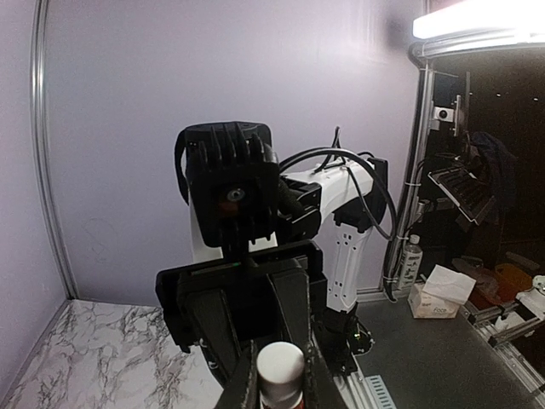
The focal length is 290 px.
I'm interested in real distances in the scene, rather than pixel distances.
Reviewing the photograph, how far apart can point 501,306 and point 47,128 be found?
1473 mm

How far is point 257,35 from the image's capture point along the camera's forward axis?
0.581 meters

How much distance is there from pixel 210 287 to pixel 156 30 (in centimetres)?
66.0

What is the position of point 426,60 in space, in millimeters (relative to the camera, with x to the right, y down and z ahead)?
(387, -389, 614)

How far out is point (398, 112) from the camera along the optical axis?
0.683 m

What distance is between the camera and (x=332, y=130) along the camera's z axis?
0.681 meters

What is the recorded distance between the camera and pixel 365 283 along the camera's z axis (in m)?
0.865

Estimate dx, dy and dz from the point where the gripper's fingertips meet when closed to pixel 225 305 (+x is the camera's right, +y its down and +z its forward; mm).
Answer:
(-26, -7, 40)

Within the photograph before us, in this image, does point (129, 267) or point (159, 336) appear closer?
point (159, 336)

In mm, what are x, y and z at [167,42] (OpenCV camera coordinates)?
(-257, -390, 558)

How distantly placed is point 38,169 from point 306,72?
0.743m

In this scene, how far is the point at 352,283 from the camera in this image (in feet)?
1.767

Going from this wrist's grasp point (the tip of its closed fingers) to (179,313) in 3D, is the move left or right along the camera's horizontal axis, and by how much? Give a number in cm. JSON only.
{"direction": "left", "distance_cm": 5.7}

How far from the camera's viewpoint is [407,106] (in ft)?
2.228

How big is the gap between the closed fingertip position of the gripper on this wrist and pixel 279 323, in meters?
0.040

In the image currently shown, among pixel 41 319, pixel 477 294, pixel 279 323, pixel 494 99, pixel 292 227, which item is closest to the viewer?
pixel 279 323

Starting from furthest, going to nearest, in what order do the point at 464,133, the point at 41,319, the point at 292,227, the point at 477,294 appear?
the point at 477,294
the point at 41,319
the point at 464,133
the point at 292,227

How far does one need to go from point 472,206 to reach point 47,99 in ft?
3.829

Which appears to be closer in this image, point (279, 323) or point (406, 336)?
point (279, 323)

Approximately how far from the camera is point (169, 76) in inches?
23.16

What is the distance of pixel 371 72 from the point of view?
638mm

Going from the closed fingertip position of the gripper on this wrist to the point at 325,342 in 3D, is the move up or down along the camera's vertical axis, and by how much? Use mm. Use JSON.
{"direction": "down", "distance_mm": 259}

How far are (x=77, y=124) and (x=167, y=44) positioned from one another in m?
0.306

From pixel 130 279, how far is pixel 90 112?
47.9 cm

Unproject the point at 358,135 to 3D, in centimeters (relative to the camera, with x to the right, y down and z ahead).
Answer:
(20.3, -19.0, 69.2)

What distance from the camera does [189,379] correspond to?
52.2 cm

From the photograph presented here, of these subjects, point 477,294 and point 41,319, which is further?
point 477,294
